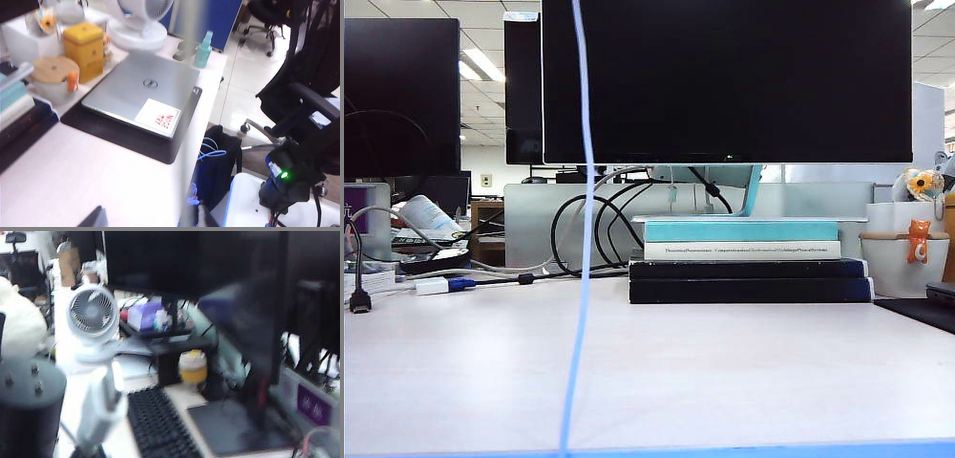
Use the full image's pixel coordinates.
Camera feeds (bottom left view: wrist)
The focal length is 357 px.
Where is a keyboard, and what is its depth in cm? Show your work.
Pixel: (165, 433)
Opposite edges: (135, 441), (184, 424)
Size in pixels = √((184 − 135)² + (441 − 424)²) = 52 px
Actual size ≈ 14.0 cm
Depth = focal length × actual size ÷ size in pixels = 357 × 14.0 ÷ 52 = 96.1 cm
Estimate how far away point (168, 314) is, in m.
1.467
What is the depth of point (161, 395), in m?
1.122
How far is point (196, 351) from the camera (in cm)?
120.9
